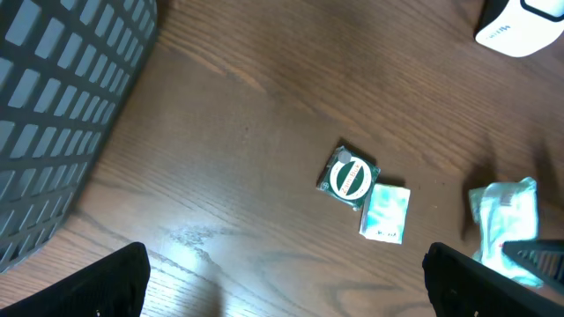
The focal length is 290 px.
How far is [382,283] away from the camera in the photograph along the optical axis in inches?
15.98

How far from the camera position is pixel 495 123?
1.410 ft

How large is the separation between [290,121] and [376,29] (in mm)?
186

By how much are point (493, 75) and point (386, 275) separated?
0.341 m

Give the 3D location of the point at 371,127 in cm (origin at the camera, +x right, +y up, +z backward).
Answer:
(12.4, 4.6, -40.7)

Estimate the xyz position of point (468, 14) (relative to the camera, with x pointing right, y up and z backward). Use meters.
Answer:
(0.278, 0.219, -0.428)

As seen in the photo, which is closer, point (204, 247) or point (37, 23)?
point (37, 23)

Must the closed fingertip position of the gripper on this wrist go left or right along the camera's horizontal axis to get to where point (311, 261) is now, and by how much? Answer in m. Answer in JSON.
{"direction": "right", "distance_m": 0.038}

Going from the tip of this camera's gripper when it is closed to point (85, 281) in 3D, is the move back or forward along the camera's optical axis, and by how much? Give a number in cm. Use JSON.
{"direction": "back", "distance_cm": 2.5}

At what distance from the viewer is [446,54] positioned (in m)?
0.422

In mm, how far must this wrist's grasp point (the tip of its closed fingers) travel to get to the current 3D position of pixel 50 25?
208

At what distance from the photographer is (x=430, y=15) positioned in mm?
421

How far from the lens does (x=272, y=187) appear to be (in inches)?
15.36

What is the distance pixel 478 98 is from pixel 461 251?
0.231 metres

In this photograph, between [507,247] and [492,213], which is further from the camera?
[492,213]

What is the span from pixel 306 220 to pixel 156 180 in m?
0.207

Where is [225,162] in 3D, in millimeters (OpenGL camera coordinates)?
(-79, -4, -383)

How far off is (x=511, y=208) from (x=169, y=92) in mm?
475

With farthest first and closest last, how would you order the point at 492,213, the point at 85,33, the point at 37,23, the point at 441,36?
the point at 441,36, the point at 492,213, the point at 85,33, the point at 37,23

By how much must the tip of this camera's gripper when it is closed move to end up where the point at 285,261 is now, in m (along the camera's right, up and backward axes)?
(0.002, -0.105, -0.296)

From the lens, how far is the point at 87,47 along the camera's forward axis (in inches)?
8.97

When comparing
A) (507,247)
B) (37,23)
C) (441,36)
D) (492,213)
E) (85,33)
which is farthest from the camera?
(441,36)

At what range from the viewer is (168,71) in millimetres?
377

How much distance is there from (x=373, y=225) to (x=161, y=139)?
0.300 metres

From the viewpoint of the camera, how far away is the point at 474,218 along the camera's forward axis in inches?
16.38

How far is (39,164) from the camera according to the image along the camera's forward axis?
0.232 m

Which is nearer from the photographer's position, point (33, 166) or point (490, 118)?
point (33, 166)
